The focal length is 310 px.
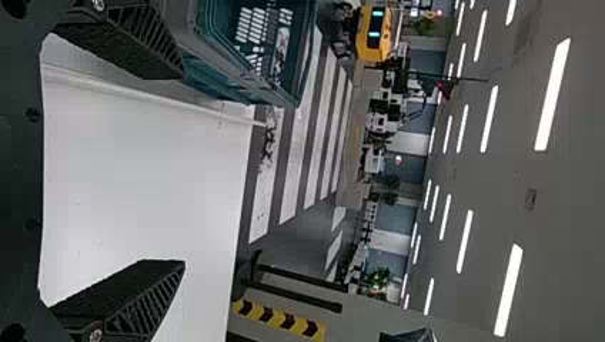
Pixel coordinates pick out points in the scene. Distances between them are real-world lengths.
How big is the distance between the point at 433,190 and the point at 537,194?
8057 mm

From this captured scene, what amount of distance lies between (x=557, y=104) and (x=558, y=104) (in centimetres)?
2.1

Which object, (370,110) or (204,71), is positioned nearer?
(204,71)

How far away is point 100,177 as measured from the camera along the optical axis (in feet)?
1.237

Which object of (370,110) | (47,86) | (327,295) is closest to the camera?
(47,86)

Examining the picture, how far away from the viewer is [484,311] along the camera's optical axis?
4447 mm

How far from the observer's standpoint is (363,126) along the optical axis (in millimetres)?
7801

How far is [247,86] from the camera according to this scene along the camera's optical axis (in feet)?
1.377

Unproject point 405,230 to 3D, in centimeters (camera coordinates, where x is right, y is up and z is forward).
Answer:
(490.5, -288.6, 1467.3)

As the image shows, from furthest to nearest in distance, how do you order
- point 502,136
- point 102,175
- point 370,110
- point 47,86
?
1. point 370,110
2. point 502,136
3. point 102,175
4. point 47,86

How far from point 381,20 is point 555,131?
2399mm

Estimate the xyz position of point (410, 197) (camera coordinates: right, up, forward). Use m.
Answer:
(5.065, -1.313, 14.558)

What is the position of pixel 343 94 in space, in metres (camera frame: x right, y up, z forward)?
(0.736, 1.364, 5.628)

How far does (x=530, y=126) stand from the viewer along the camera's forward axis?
4019mm

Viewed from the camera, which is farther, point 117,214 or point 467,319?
point 467,319

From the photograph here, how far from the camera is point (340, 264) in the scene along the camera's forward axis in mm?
9896

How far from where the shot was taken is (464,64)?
950.8cm

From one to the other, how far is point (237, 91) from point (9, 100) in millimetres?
383

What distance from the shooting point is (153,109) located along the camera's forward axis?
438mm

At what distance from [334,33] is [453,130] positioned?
6.750 meters

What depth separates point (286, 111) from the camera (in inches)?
119.02

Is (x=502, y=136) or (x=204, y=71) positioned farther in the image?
(x=502, y=136)

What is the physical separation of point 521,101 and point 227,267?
16.966ft
